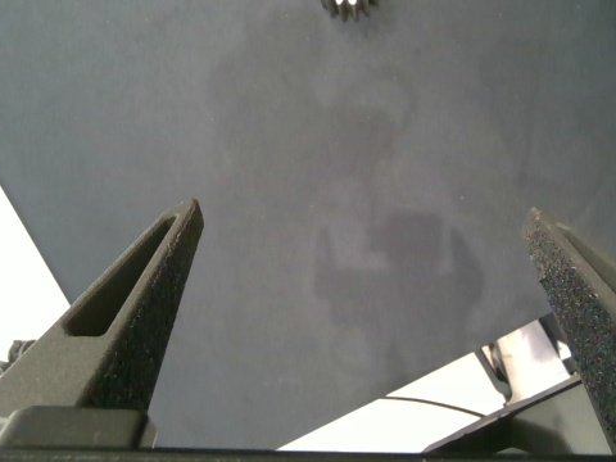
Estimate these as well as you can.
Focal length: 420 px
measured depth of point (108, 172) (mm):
378
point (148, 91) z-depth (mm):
367
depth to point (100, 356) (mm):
75
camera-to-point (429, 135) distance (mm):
328
